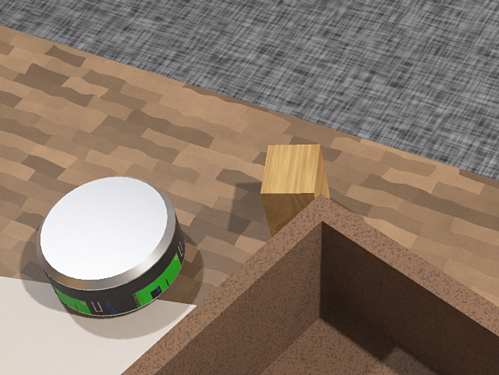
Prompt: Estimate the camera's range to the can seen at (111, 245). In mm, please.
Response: 664 mm

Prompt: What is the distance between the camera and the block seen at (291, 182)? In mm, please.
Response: 655 mm

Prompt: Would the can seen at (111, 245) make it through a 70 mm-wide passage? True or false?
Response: False

